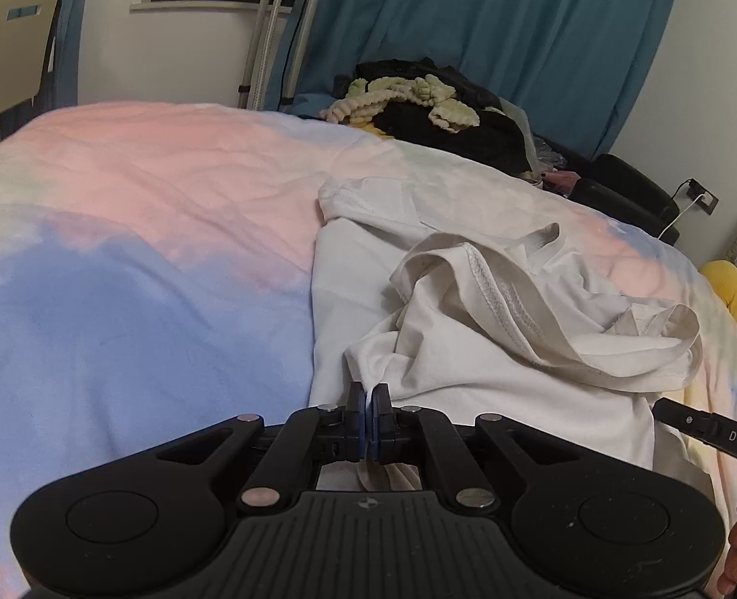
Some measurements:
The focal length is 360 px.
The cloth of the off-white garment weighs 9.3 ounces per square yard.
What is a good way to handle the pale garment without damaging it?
Pinch a fold of the fabric gently and lift it slowly so it doesn't snag or stretch.
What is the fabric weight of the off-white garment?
9.3 ounces per square yard
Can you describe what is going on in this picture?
A black gripper is holding part of a crumpled off-white garment on a bed with a pink, blue and cream cover, with a pile of fabric and blue curtains in the background.
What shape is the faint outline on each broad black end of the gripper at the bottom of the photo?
Oval
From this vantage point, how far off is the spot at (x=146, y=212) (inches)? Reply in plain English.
The spot at (x=146, y=212) is at a depth of 9.6 in.
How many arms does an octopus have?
Eight arms
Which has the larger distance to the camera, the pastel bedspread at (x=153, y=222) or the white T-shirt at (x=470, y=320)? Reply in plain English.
Looking at the pastel bedspread at (x=153, y=222) and the white T-shirt at (x=470, y=320), the one further back is the pastel bedspread.
